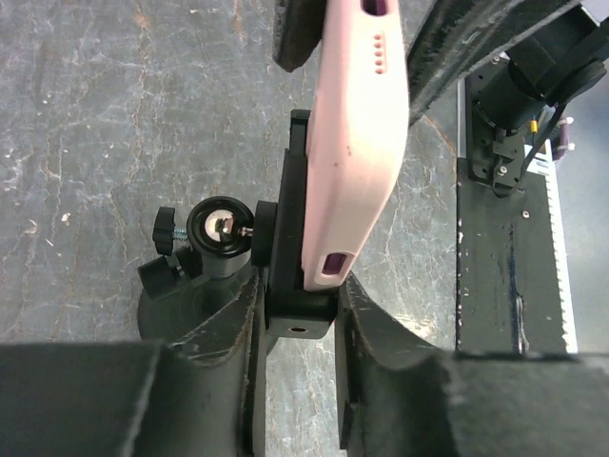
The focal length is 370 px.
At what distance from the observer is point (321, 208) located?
0.264 ft

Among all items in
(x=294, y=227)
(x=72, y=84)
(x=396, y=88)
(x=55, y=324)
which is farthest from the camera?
(x=72, y=84)

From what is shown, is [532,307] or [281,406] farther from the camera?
[532,307]

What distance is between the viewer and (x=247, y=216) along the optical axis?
0.151 metres

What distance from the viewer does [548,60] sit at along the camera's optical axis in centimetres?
33.6

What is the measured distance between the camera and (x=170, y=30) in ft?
1.296

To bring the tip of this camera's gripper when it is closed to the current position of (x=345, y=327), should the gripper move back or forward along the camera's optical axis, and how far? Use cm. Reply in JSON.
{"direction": "back", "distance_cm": 5.6}

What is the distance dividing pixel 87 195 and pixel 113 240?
47 millimetres

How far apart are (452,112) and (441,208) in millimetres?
136

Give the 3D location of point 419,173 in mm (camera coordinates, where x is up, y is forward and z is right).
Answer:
(60, 399, 117)

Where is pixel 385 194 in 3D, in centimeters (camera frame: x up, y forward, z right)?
(0.6, 6.9, 1.4)

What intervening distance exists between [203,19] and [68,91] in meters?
0.164

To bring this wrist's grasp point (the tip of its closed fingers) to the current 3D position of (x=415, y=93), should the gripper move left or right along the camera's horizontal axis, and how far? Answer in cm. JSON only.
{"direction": "right", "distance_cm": 2.8}

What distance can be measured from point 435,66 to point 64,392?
3.55 inches

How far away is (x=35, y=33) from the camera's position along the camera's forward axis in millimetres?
357

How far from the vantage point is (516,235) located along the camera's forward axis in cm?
39.4

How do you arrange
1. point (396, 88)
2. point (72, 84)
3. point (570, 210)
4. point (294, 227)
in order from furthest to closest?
point (570, 210)
point (72, 84)
point (294, 227)
point (396, 88)

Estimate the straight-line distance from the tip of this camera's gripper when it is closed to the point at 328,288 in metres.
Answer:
0.034

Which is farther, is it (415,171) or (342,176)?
(415,171)

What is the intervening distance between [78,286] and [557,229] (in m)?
0.472

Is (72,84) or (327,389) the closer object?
(327,389)

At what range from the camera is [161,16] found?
0.399 metres

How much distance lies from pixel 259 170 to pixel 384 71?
11.79 inches

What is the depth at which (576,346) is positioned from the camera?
0.362 meters

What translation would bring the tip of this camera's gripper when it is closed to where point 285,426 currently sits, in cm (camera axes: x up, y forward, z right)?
(-13.0, 13.2, -1.7)

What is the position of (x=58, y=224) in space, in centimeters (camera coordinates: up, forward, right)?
(0.5, 29.8, -20.3)

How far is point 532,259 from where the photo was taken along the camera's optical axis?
15.24 inches
